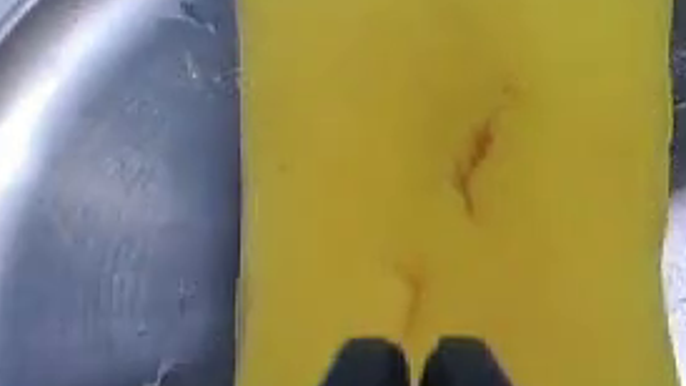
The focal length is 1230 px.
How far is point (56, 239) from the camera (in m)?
0.325
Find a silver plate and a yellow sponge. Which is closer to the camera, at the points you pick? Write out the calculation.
Silver plate: at (26, 302), depth ~ 32.0 cm
Yellow sponge: at (454, 201), depth ~ 25.9 cm
Comparison: 25.9 < 32.0
Answer: yellow sponge
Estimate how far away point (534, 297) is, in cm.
25.2
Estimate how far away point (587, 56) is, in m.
0.269
